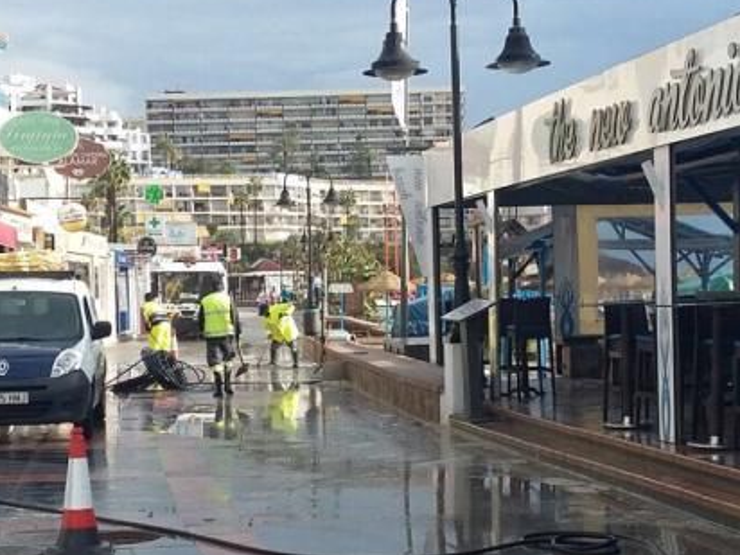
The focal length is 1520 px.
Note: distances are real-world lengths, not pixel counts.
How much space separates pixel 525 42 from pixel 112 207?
56930 millimetres

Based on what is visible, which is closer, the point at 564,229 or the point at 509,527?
the point at 509,527

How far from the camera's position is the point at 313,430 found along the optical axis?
18.3 metres

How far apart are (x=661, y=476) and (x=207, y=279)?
49.2 metres

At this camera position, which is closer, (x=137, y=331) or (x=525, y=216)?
(x=525, y=216)

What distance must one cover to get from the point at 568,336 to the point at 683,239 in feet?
10.1

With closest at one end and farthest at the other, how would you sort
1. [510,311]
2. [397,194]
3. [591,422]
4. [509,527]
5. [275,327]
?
[509,527] → [591,422] → [510,311] → [397,194] → [275,327]

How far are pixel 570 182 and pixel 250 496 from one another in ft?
26.3

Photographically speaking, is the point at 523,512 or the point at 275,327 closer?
the point at 523,512

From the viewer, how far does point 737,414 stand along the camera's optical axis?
1187 cm

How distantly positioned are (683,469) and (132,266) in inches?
1907

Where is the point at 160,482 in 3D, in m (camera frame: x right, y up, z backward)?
(-1.83, -1.79, -13.17)

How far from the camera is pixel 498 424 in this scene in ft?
55.2

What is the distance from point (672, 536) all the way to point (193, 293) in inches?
2162

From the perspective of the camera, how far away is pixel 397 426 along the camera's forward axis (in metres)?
18.6

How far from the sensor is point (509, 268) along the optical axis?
31000mm

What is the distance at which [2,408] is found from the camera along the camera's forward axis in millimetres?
16293

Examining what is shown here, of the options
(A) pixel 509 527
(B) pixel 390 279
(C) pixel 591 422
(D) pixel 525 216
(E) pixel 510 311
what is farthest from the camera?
(B) pixel 390 279

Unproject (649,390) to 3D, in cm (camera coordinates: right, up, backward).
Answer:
(257, -104, -1401)

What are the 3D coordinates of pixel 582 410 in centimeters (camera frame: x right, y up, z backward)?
(232, -145, -1661)

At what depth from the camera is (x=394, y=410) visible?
21.2 metres

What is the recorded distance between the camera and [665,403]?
506 inches

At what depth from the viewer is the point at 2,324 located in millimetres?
17762
